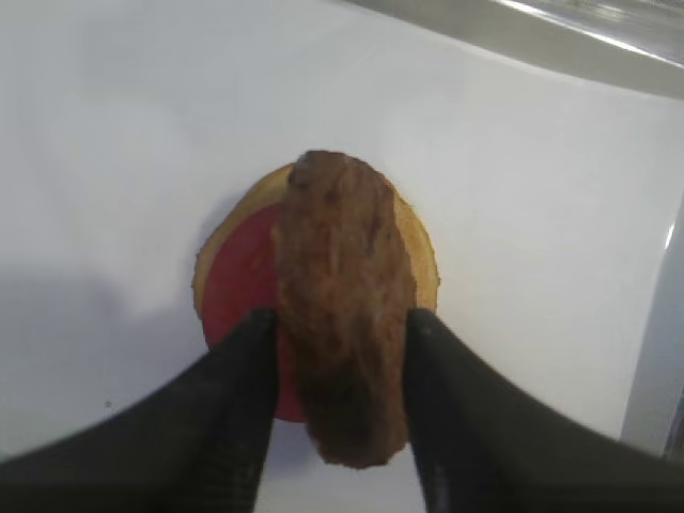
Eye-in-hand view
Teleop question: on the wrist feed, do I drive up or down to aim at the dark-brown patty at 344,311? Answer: up
